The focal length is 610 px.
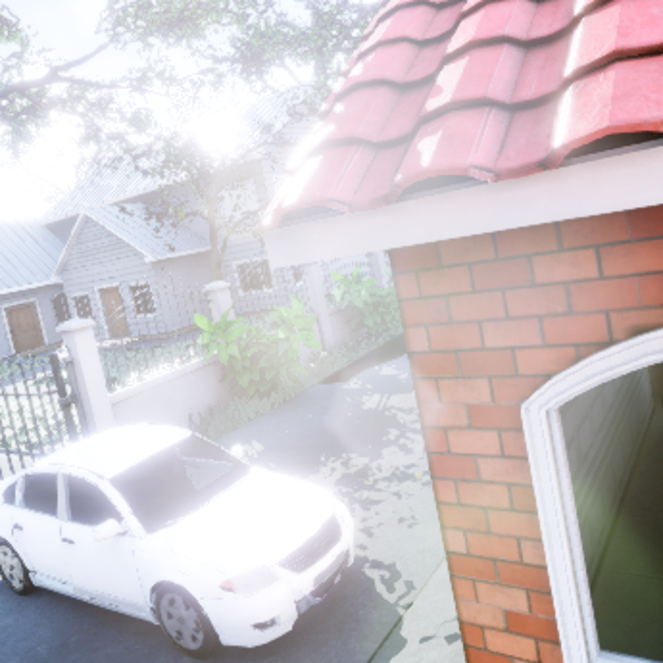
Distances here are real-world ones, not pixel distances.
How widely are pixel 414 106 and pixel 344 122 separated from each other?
0.97ft

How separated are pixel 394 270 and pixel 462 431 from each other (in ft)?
2.63

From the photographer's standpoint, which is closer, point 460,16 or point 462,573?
point 460,16

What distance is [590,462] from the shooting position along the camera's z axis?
4964 mm

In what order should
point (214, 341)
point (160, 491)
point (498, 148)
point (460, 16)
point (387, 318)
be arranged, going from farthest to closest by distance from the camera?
point (387, 318)
point (214, 341)
point (160, 491)
point (460, 16)
point (498, 148)

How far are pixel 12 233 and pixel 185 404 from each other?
2261cm

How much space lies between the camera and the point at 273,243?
8.41 feet

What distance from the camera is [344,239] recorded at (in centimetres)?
237

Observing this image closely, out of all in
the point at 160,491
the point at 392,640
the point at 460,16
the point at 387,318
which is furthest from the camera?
the point at 387,318

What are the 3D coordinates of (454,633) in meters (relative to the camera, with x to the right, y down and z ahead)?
(0.88, 2.16, 4.65)

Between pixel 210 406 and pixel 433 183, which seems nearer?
pixel 433 183

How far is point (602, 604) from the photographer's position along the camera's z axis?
14.6 ft

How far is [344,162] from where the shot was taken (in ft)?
7.91

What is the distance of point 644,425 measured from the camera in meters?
7.04

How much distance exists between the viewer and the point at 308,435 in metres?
10.2

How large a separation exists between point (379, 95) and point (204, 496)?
14.4 feet

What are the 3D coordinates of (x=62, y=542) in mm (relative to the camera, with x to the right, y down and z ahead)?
(-2610, 2021, 5983)

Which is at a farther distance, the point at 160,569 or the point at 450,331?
the point at 160,569

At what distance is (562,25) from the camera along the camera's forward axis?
233cm

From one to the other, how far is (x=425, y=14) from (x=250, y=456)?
7.71 metres

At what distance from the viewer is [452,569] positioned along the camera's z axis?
10.2ft

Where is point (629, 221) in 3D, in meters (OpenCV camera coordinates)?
(1.09, -0.41, 2.29)

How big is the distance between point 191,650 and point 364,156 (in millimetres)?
4488
